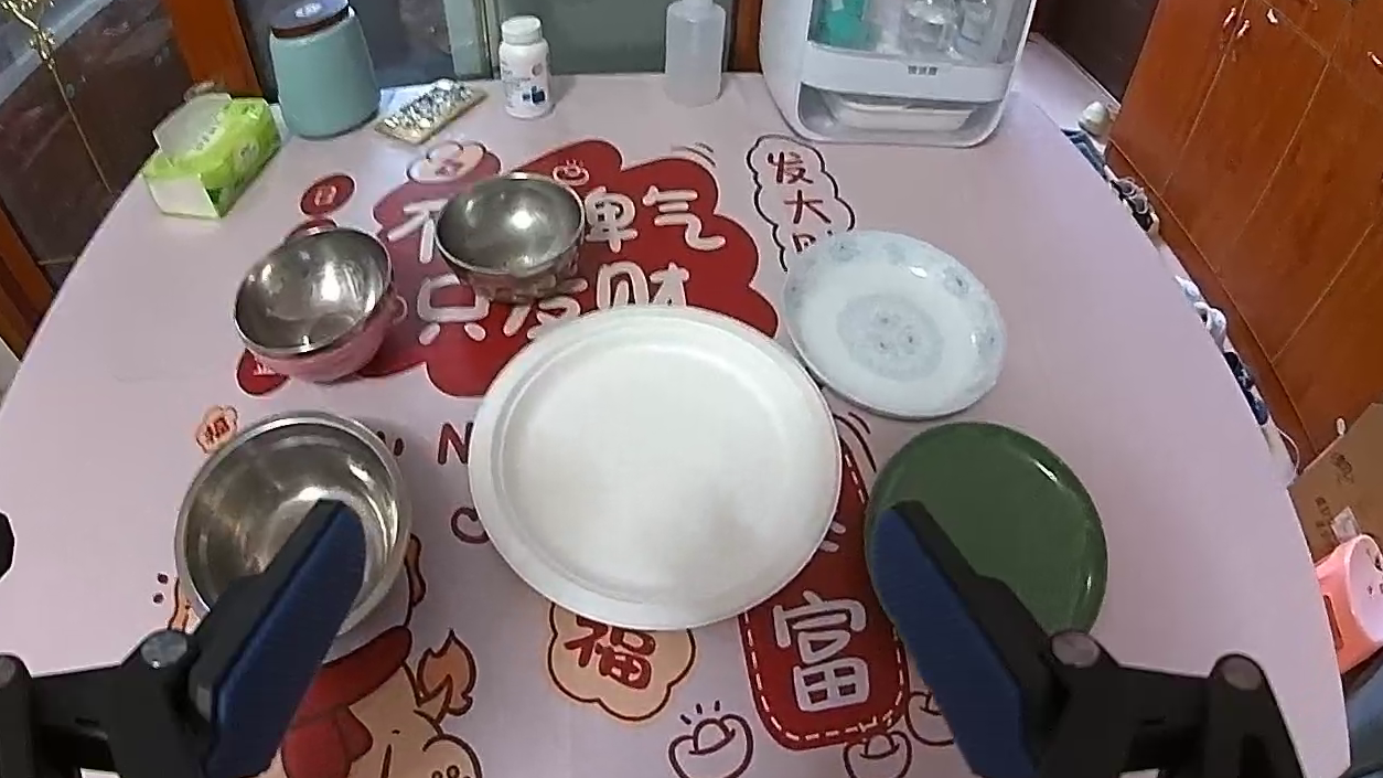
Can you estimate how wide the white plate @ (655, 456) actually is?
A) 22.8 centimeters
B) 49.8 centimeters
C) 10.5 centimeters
A
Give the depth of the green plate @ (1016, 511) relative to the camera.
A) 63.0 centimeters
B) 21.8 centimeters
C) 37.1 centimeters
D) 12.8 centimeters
C
